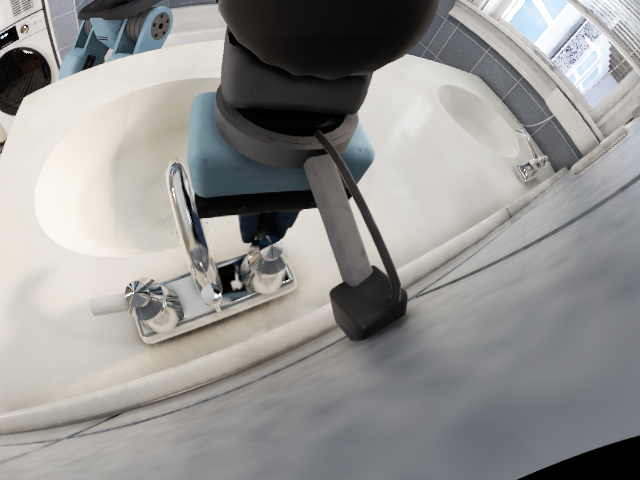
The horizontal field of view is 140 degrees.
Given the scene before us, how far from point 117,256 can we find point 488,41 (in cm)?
140.2

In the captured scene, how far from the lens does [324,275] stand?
10.63 inches

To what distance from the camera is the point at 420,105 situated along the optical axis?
502 millimetres

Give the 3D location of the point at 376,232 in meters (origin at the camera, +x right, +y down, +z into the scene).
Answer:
(0.019, -0.002, 0.085)

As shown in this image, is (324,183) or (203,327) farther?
(203,327)

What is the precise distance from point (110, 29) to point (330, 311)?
3.571 feet

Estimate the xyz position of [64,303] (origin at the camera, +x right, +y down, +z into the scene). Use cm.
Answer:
(-26.1, 6.5, 17.1)

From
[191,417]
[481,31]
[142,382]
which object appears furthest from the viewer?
[481,31]

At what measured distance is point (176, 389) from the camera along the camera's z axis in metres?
0.137

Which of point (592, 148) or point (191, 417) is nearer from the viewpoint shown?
point (191, 417)

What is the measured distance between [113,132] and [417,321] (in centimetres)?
48.2

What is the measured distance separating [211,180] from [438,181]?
1.262 feet

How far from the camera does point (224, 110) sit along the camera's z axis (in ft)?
0.313

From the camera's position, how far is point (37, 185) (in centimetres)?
19.9

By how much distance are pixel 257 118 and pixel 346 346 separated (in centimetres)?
9.5

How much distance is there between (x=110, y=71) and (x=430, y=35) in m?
1.395

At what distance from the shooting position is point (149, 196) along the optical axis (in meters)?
0.372

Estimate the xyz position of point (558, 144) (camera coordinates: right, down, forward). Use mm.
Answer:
(958, -384, 692)

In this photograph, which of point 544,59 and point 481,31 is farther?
point 481,31

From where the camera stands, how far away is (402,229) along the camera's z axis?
328mm

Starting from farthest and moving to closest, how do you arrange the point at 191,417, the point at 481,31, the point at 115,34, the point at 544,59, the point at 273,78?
the point at 481,31
the point at 544,59
the point at 115,34
the point at 273,78
the point at 191,417

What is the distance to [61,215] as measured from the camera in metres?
0.232

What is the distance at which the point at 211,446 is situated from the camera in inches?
1.39
